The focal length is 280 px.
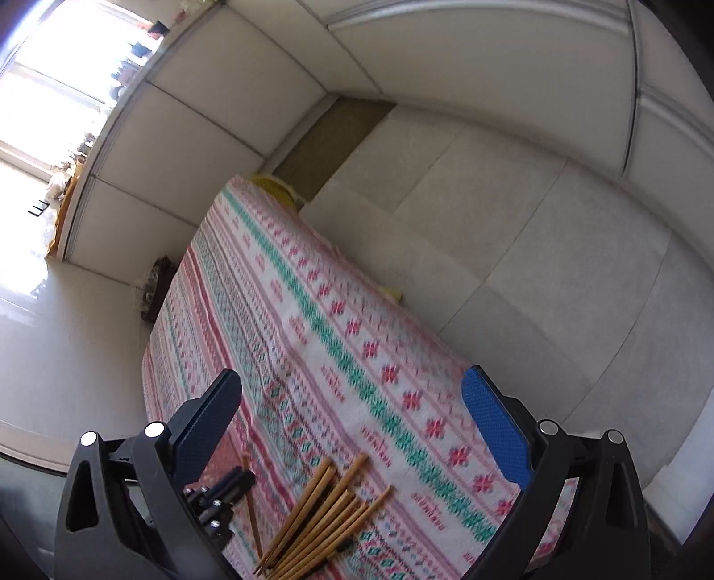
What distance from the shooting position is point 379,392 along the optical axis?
0.686 feet

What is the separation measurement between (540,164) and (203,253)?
0.760m

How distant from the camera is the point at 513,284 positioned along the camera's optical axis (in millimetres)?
450

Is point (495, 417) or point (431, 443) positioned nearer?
point (495, 417)

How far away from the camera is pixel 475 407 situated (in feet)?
0.312

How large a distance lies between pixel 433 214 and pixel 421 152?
0.713ft

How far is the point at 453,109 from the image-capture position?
59.1 cm

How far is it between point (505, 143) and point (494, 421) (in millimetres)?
686

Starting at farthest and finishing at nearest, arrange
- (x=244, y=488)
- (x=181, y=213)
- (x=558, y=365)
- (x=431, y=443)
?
1. (x=181, y=213)
2. (x=558, y=365)
3. (x=244, y=488)
4. (x=431, y=443)

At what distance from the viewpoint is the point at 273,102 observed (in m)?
0.866

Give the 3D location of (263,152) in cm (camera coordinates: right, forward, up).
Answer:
(-36.9, 99.3, 59.4)

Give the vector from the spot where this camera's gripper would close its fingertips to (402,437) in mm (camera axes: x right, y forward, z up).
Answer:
(37, 57, -72)

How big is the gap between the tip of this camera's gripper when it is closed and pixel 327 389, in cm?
12.4

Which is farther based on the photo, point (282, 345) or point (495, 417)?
point (282, 345)

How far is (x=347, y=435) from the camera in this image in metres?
0.214

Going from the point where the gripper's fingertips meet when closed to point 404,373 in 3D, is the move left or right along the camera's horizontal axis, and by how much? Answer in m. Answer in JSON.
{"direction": "right", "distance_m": 0.040}

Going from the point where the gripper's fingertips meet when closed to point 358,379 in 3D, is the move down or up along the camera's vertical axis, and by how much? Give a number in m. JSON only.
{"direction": "down", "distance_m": 0.035}

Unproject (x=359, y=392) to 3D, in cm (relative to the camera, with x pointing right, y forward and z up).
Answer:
(0.6, 22.1, -8.1)

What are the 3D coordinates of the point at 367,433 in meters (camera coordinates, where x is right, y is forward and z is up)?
(0.013, 0.205, -0.113)

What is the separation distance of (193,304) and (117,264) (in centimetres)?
82.7

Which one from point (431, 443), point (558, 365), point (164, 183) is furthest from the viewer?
point (164, 183)

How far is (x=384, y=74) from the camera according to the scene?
0.595m

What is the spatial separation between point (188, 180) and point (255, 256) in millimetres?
813

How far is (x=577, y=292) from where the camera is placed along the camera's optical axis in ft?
1.223

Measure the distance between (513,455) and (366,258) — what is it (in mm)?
622

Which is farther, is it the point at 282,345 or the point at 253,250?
the point at 253,250

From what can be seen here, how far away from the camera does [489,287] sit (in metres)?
0.477
